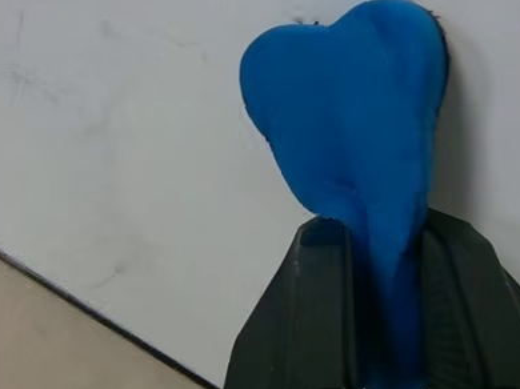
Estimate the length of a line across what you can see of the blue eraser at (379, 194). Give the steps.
Real span ≈ 5.6 cm
Opposite edges: (332, 25), (421, 342)
Span in the image = sqrt((421 - 332)^2 + (342 - 25)^2) = 329 px
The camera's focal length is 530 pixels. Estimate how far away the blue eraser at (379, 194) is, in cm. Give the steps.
Depth = focal length * real span / span in the image = 530 * 5.6 / 329 = 9.0 cm
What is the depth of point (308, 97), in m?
0.094
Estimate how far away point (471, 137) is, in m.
0.098
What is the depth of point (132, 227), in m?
0.149
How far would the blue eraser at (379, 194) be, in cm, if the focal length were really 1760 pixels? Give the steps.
Depth = focal length * real span / span in the image = 1760 * 5.6 / 329 = 30.0 cm
